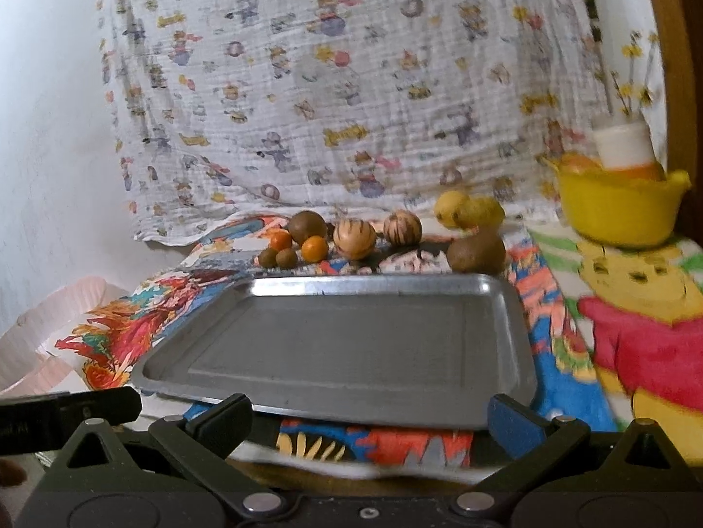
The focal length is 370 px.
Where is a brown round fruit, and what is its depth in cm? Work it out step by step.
Pixel: (307, 227)
Opposite edges: (289, 231), (324, 222)
Apparent size = sqrt((324 - 289)^2 + (231 - 222)^2) = 36 px
Physical size ≈ 5.4 cm
Depth = focal length * physical size / apparent size = 370 * 5.4 / 36 = 55.5 cm
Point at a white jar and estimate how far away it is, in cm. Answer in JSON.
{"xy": [624, 146], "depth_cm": 32.1}
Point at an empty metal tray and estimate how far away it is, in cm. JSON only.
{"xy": [346, 349], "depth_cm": 28.2}
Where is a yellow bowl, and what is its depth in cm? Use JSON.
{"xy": [619, 207], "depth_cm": 34.7}
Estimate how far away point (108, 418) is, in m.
0.138
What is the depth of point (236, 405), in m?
0.105
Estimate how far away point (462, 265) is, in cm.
35.7
